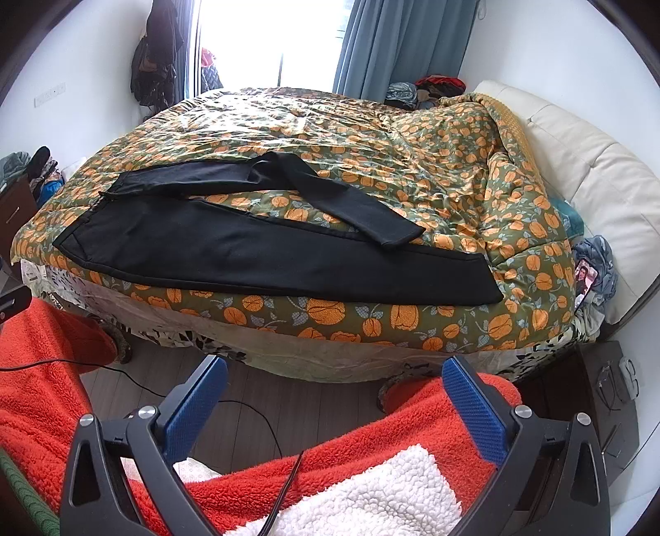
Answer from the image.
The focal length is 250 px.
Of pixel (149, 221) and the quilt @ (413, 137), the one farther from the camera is the quilt @ (413, 137).
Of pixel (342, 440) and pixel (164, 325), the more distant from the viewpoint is pixel (164, 325).
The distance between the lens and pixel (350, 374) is 487 mm.
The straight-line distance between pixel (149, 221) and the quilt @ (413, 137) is 1057 mm.
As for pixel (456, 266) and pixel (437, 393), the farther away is pixel (456, 266).
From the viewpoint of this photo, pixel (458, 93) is 1579 mm away.
